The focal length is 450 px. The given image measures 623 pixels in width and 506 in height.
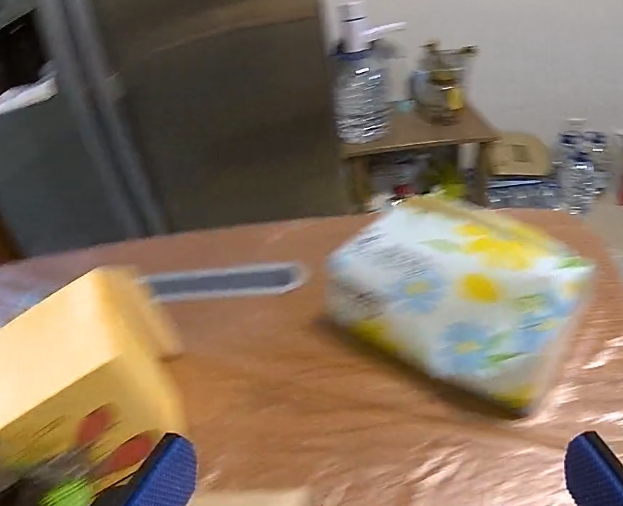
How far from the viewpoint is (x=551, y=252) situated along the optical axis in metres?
0.19

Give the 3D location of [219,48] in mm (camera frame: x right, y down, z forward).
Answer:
(-187, -394, 789)

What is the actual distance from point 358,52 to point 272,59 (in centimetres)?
50.4

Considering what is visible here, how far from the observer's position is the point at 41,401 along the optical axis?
0.16 metres

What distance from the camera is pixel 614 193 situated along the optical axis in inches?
63.42

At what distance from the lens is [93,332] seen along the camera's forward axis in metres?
0.18

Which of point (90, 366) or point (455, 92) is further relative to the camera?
point (455, 92)

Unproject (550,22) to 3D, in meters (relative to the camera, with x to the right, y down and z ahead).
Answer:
(0.836, -0.910, 1.350)

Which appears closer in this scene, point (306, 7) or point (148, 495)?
point (148, 495)

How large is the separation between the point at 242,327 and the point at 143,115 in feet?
2.42

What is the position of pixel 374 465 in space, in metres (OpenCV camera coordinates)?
(0.027, 0.097, 0.188)

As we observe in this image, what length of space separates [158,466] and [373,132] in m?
1.35

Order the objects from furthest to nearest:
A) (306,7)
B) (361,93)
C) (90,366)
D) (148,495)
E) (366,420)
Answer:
(361,93) → (306,7) → (366,420) → (90,366) → (148,495)

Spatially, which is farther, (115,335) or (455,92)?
(455,92)

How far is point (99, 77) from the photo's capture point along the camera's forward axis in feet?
2.56

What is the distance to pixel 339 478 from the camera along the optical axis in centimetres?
18.6

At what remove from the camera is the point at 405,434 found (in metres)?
0.20

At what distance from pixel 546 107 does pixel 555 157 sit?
0.703 feet

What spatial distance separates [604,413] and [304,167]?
857mm

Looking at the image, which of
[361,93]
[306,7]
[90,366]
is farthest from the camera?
[361,93]

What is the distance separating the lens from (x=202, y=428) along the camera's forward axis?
0.726ft

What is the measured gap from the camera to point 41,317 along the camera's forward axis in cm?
20.4

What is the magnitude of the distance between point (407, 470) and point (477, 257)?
0.10 m
